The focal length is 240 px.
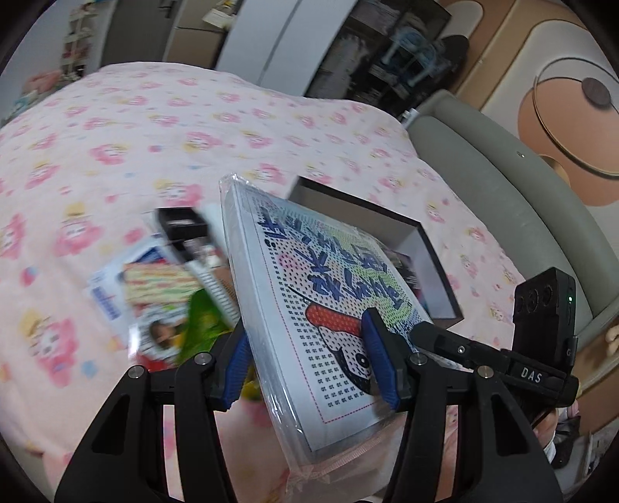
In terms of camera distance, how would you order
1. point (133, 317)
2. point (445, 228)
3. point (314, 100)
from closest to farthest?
1. point (133, 317)
2. point (445, 228)
3. point (314, 100)

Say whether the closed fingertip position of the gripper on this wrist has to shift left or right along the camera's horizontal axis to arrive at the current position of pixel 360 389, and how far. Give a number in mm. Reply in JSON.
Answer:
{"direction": "right", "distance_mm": 24}

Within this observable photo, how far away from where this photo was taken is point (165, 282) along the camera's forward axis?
9.82 inches

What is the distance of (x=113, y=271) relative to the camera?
214 mm

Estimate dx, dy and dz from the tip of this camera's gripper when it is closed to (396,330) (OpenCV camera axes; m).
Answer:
(0.057, 0.015, 0.009)

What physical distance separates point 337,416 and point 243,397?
19.3 cm

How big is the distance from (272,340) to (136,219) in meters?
0.33

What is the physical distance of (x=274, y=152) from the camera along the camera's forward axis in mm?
573

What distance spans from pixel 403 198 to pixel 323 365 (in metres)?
0.71

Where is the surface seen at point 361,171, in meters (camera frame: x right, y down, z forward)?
(0.179, -0.269, 0.742)

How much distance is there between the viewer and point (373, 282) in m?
0.16

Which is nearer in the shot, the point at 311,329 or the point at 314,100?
the point at 311,329

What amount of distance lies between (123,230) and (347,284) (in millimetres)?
322

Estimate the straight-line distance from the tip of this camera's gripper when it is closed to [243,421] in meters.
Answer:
0.18

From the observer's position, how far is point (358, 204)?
41.6 cm

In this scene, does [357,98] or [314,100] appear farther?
[357,98]

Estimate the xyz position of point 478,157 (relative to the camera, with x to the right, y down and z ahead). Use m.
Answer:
(0.823, -0.459, 0.860)

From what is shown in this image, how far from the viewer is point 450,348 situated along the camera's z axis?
122 mm

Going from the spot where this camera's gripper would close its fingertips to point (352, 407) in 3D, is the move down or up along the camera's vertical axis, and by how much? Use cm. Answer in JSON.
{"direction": "down", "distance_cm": 3.1}

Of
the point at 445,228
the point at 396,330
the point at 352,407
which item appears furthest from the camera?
the point at 445,228

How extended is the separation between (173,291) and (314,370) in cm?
23.2

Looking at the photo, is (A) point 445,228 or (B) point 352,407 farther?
(A) point 445,228

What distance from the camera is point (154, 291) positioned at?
0.23m

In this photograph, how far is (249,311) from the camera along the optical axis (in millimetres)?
94

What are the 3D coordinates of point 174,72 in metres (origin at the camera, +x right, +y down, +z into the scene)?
(-0.566, -0.766, 0.667)

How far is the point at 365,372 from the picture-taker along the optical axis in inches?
3.94
